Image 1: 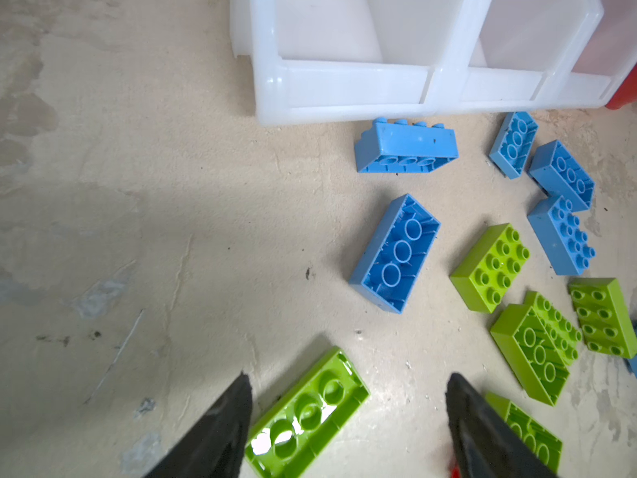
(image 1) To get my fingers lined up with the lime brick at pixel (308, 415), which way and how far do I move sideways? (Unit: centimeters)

2.1 cm to the left

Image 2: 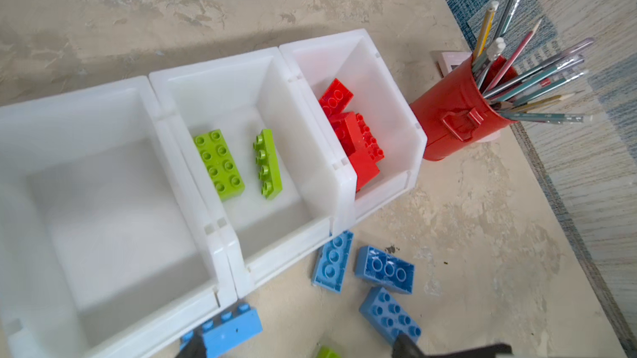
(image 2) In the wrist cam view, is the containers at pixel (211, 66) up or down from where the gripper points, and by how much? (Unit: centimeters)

6.3 cm up

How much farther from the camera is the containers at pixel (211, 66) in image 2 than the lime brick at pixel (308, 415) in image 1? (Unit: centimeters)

9.5 cm

